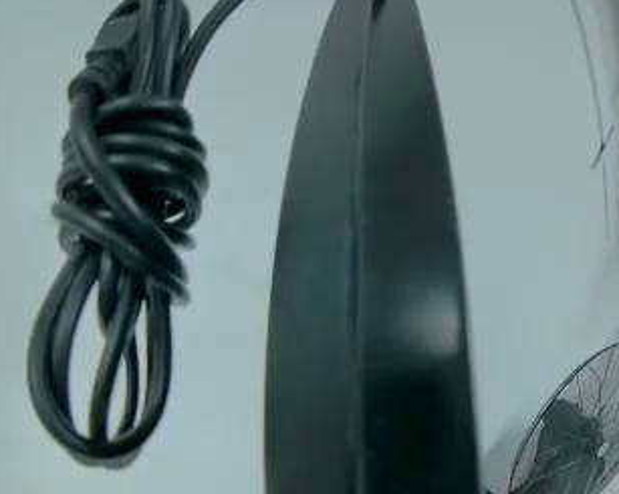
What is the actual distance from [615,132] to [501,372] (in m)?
1.202

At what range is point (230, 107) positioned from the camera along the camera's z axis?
377 mm

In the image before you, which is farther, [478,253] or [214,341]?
[478,253]

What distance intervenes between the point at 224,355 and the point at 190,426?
139 millimetres

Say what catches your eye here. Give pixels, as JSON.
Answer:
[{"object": "keyboard", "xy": [372, 319]}]

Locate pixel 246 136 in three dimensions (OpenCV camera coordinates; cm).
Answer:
(-7.7, -13.4, 39.6)

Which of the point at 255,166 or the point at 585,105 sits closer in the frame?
the point at 255,166

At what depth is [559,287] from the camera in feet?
3.605

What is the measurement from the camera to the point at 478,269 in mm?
719

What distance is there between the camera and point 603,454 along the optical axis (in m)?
0.513

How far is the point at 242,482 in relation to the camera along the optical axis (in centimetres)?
52.3

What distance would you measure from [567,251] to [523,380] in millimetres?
782

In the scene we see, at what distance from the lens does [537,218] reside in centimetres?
79.4

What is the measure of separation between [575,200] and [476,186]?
69.1cm

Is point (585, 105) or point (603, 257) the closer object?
point (585, 105)

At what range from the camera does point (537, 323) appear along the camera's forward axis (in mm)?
1096

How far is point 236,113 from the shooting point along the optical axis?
382 millimetres

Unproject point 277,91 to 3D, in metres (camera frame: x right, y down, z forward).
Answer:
(-0.045, -0.190, 0.394)
